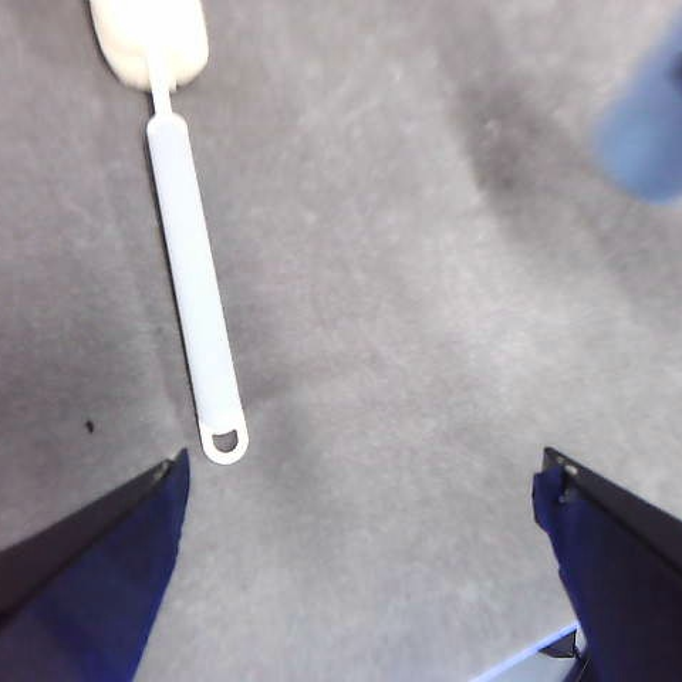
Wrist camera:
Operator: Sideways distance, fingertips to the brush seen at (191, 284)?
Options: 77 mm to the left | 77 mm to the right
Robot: 77 mm to the left
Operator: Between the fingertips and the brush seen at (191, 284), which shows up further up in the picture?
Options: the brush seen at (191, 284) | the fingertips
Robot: the brush seen at (191, 284)
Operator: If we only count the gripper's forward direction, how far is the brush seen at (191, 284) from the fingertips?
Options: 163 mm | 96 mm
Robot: 163 mm
